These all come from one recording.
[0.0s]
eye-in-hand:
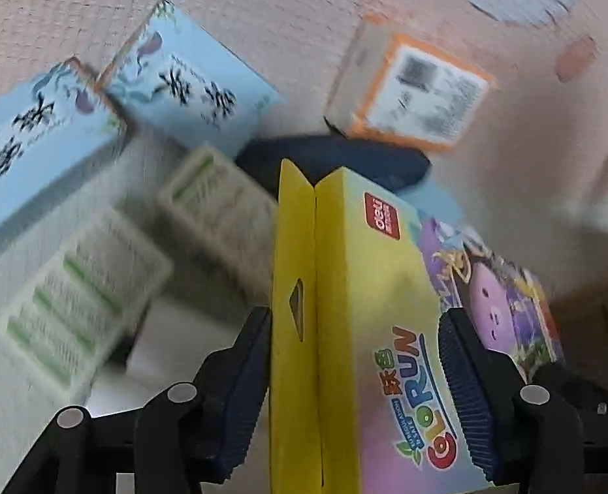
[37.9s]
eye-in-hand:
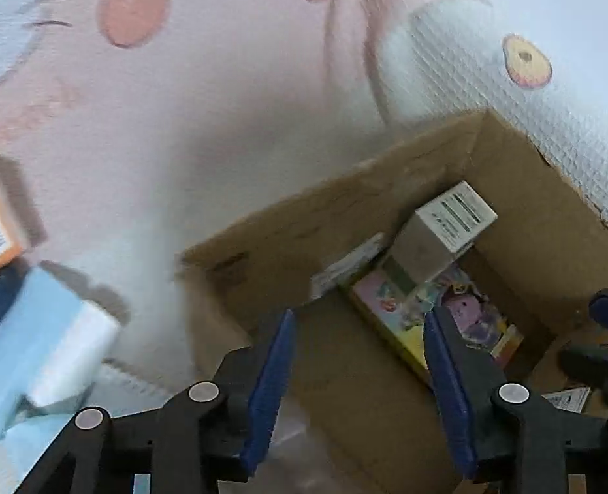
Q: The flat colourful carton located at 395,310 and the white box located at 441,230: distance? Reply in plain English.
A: The straight-line distance between the flat colourful carton located at 395,310 and the white box located at 441,230 is 0.092 m.
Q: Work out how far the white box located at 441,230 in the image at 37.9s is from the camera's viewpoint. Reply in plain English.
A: The picture puts the white box located at 441,230 in the image at 37.9s at a depth of 0.299 m.
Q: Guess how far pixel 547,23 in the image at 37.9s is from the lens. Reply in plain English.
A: The camera sees pixel 547,23 in the image at 37.9s at a depth of 0.304 m.
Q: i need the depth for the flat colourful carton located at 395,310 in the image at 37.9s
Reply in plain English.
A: The flat colourful carton located at 395,310 in the image at 37.9s appears at a camera distance of 0.354 m.
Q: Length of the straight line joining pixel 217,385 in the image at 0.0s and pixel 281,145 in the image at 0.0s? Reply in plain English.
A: distance from pixel 217,385 in the image at 0.0s to pixel 281,145 in the image at 0.0s is roughly 0.192 m
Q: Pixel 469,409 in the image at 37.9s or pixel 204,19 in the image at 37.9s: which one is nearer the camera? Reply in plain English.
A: In the comparison between pixel 469,409 in the image at 37.9s and pixel 204,19 in the image at 37.9s, the closer to the camera is pixel 469,409 in the image at 37.9s.
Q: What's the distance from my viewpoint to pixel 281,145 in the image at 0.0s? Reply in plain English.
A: Pixel 281,145 in the image at 0.0s is at a depth of 0.252 m.
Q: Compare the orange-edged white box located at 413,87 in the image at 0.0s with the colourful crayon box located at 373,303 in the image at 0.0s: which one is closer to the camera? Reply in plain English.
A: Comparing the orange-edged white box located at 413,87 in the image at 0.0s with the colourful crayon box located at 373,303 in the image at 0.0s, the nearer to the camera is the colourful crayon box.
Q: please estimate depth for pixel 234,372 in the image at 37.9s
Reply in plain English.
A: The distance between the lens and pixel 234,372 in the image at 37.9s is 0.091 m.
